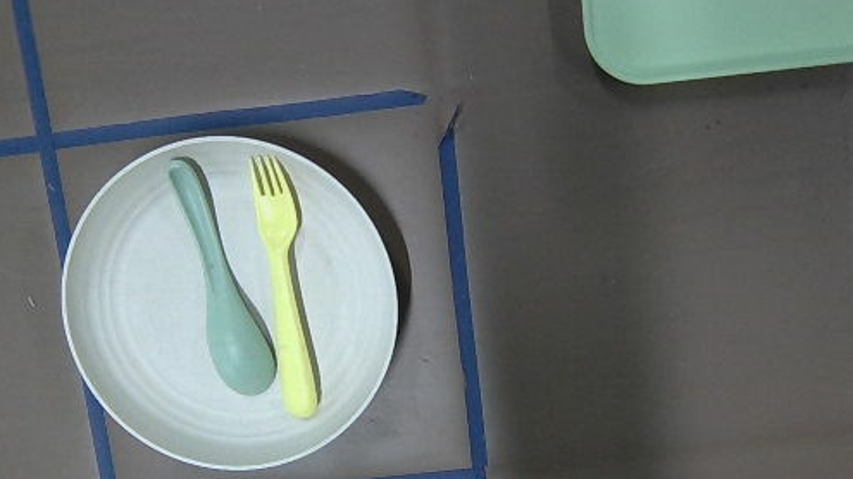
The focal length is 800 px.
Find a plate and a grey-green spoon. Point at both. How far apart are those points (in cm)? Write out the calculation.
Plate: at (131, 281), depth ≈ 49.0 cm
Grey-green spoon: at (243, 357), depth ≈ 48.9 cm
Difference across the image ≈ 8.3 cm
Depth difference = 49.0 − 48.9 = 0.1 cm
Total distance = √(difference across the image² + depth difference²) = √(8.3² + 0.1²) = 8.3 cm
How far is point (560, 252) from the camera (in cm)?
48.4
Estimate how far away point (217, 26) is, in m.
0.469
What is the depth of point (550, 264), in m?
0.486
